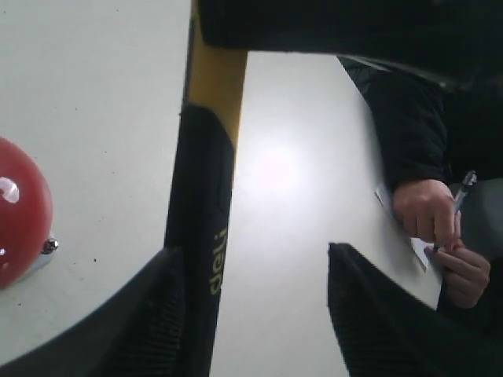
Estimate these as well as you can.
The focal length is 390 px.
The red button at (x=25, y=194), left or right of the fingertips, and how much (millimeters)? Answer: left: 109 mm
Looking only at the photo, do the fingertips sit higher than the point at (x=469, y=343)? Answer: yes
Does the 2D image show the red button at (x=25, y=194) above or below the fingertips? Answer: above
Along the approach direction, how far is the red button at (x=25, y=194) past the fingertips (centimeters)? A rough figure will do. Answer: 7 cm
